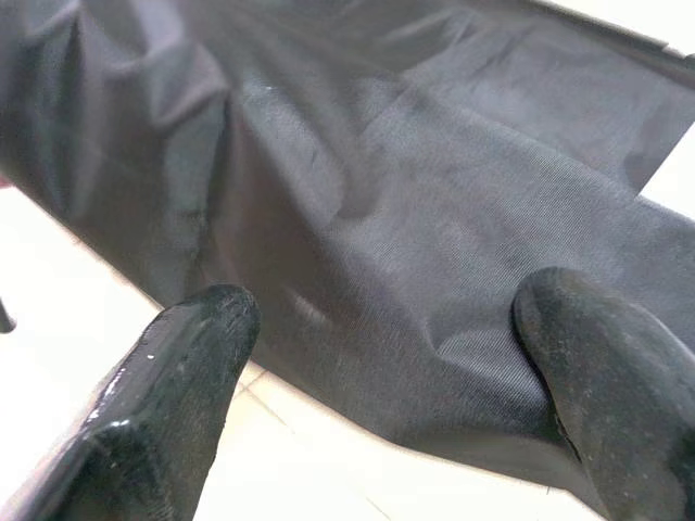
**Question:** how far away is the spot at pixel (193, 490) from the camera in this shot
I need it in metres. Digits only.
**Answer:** 0.070

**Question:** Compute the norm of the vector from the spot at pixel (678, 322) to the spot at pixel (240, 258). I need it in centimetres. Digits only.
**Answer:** 11.8

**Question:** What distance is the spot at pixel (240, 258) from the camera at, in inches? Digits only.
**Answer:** 5.5

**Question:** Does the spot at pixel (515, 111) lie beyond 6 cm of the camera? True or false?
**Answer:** True.

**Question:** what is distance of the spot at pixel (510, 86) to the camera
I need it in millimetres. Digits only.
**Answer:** 146

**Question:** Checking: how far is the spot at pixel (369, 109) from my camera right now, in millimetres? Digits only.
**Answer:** 139

